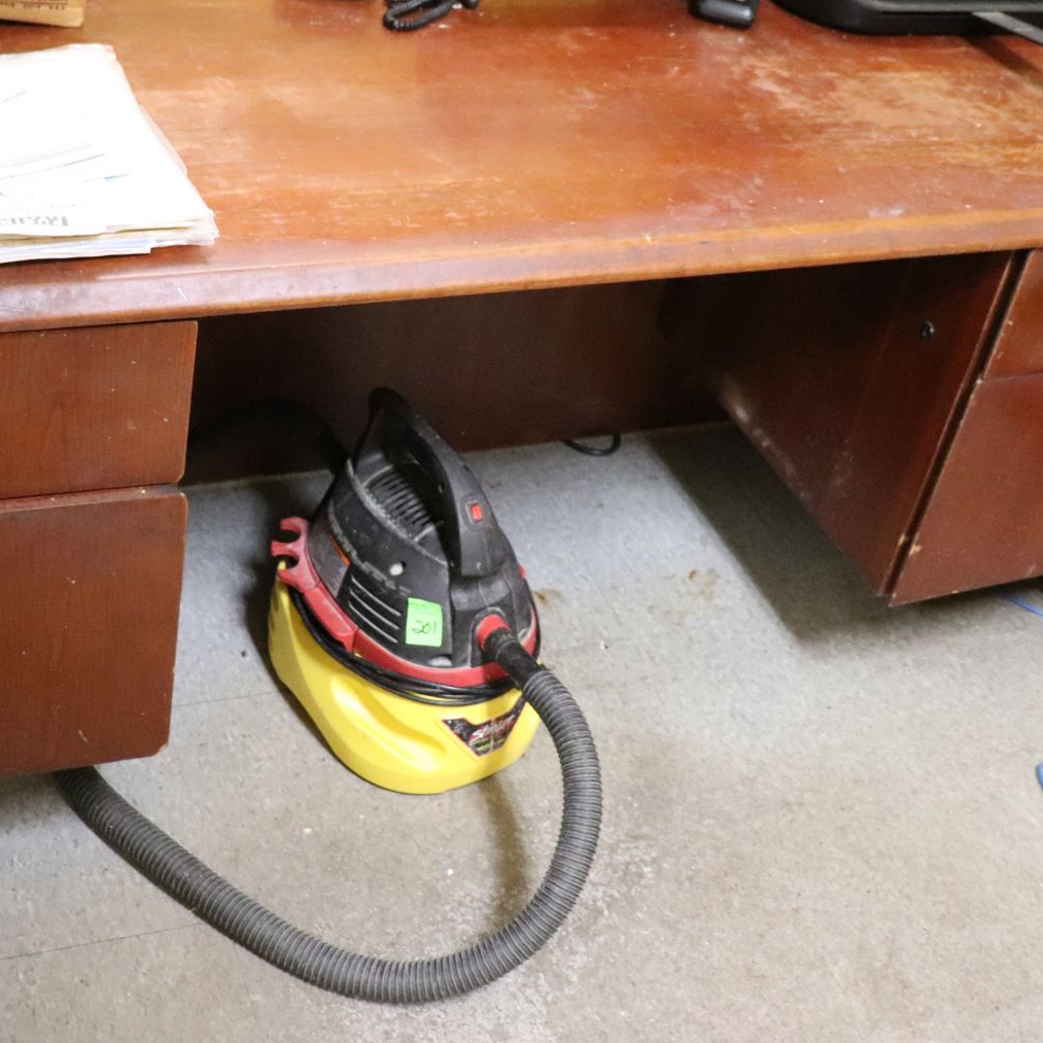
the shop vacuum z-depth: 215 cm
camera-to-vacuum hose distance: 196 cm
